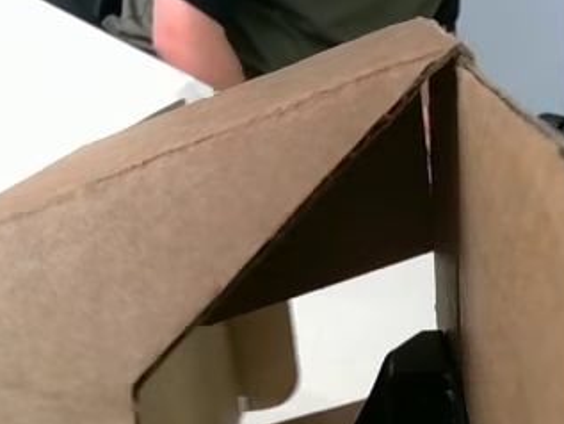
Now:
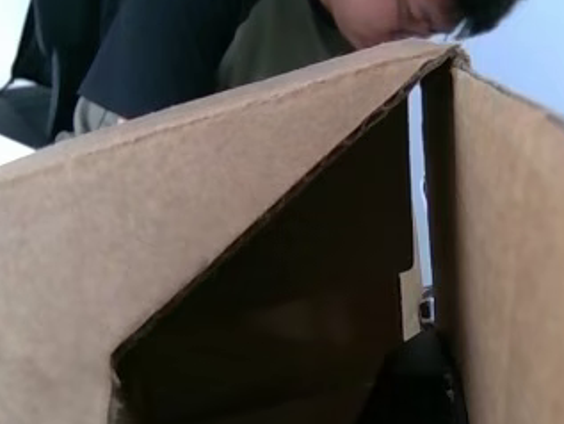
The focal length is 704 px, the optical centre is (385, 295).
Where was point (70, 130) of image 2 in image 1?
[117, 14]
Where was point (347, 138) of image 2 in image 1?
on the gripper
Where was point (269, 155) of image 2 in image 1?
moved
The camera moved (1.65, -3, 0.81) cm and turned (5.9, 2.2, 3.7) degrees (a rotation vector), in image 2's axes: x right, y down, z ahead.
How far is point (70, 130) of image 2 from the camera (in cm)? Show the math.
Match in image 1: (117, 14)
Lens distortion: small
Without the rotation = (117, 14) rotated by (-5.9, -2.2, -3.7) degrees = (80, 109)
Disparity in y = 109 − 130 = -21 px
Pixels from centre = 109 − 295 = -186 px
Depth = (focal length × move down − pixels from centre × move ahead) ÷ disparity = (704 × (-3) − (-186) × 0.81) ÷ (-21) = (-2112 − (-150.66)) ÷ (-21) = -1961.34 ÷ (-21) = 93.4 cm
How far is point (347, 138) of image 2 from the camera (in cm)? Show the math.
Match in image 1: it moves with the camera, so can't triangulate
Depth ≈ 6.3 cm
